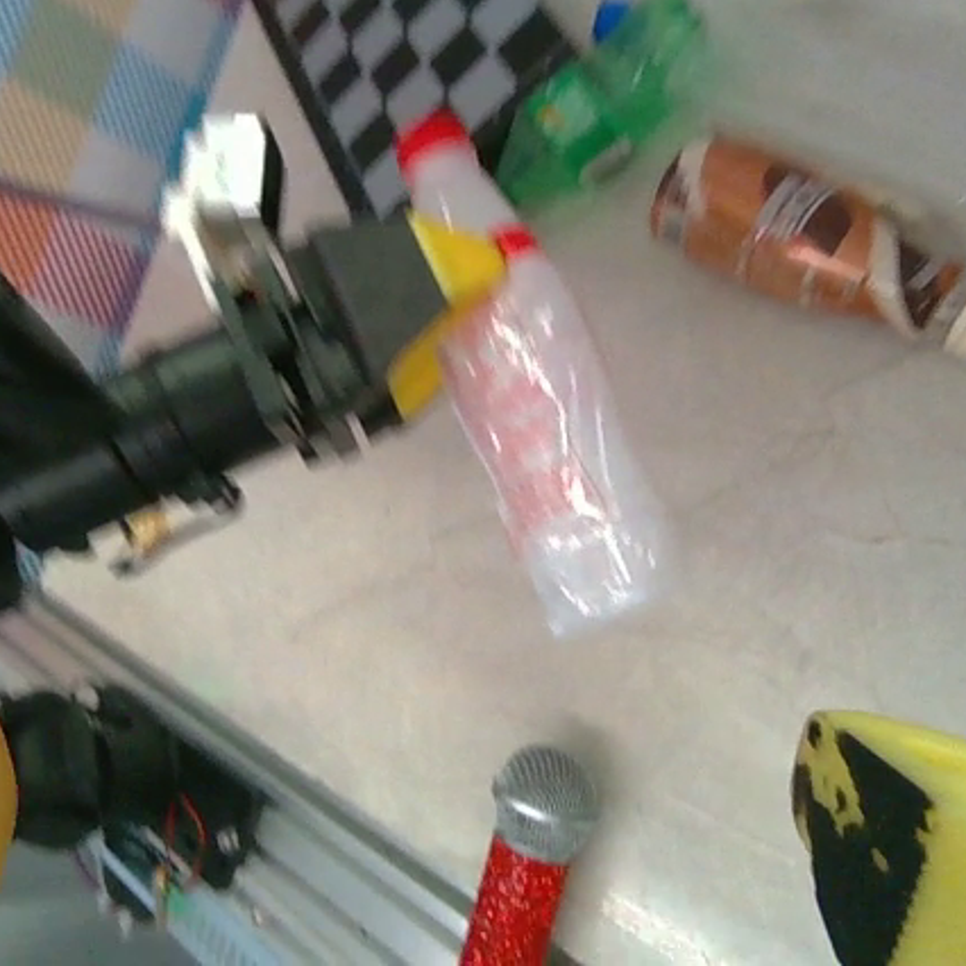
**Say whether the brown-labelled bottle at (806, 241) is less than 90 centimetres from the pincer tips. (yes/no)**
yes

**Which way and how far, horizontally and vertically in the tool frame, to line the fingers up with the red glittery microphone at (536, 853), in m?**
right: 0.067 metres / down: 0.288 metres

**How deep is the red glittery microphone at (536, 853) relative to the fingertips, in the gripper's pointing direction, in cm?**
21.4 centimetres

